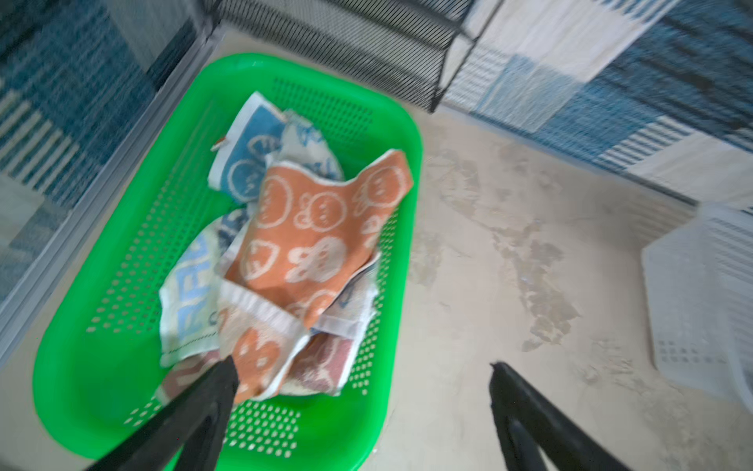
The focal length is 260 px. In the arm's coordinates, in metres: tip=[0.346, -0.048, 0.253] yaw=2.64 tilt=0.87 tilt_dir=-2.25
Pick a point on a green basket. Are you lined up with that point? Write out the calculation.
Green basket: pixel (98, 371)
Going straight down, the gripper lands at: (323, 357)
Error right in the picture ≈ -0.180 m
Error up in the picture ≈ -0.006 m
Picture right, in the arm's axes = (cos(yaw), sin(yaw)) = (cos(2.64), sin(2.64)) = (-0.877, 0.481)
Picture up, in the arm's axes = (-sin(yaw), cos(yaw)) = (-0.481, -0.877)
Move = error right × picture right + error up × picture up = -0.180 × (-0.877, 0.481) + (-0.006) × (-0.481, -0.877) = (0.161, -0.081) m
Goal = tip + move = (0.346, -0.048) + (0.161, -0.081) = (0.507, -0.129) m
Distance to move = √(0.161² + (-0.081)²) = 0.180 m
Lined up (within 0.02 m)? 0.180 ≥ 0.02, so no
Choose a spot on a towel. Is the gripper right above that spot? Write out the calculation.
Towel: pixel (312, 234)
Going straight down, the gripper lands at: (323, 357)
Error right in the picture ≈ -0.017 m
Error up in the picture ≈ 0.114 m
Picture right, in the arm's axes = (cos(yaw), sin(yaw)) = (cos(2.64), sin(2.64)) = (-0.877, 0.481)
Picture up, in the arm's axes = (-sin(yaw), cos(yaw)) = (-0.481, -0.877)
Move = error right × picture right + error up × picture up = -0.017 × (-0.877, 0.481) + 0.114 × (-0.481, -0.877) = (-0.040, -0.108) m
Goal = tip + move = (0.346, -0.048) + (-0.040, -0.108) = (0.306, -0.156) m
Distance to move = √((-0.040)² + (-0.108)²) = 0.115 m
Lined up (within 0.02 m)? 0.115 ≥ 0.02, so no
